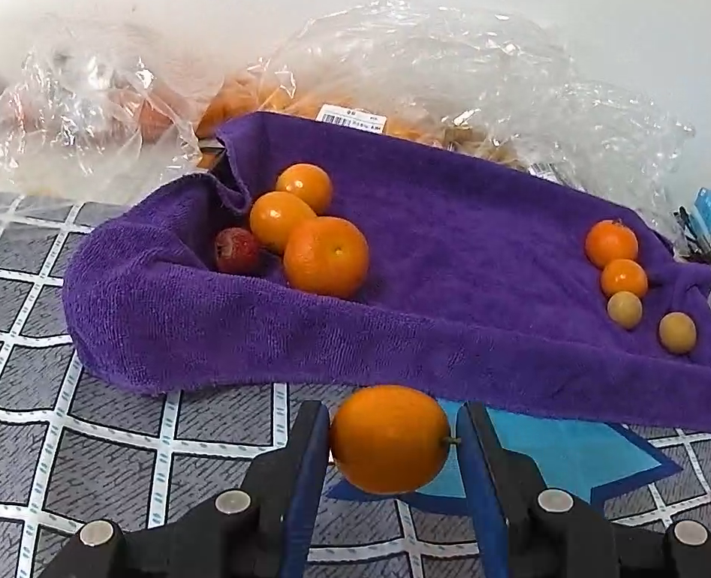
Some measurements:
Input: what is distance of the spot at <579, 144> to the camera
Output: 404 millimeters, roughly.
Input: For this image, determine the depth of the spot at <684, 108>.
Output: About 456 millimeters from the camera.
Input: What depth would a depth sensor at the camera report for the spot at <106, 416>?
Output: I'd estimate 149 millimeters.
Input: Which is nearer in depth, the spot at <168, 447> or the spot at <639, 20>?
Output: The spot at <168, 447>.
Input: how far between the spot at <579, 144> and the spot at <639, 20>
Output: ~197 millimeters
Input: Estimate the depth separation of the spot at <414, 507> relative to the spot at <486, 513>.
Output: 69 millimeters, approximately.
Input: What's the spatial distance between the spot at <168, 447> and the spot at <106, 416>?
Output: That's roughly 27 millimeters.
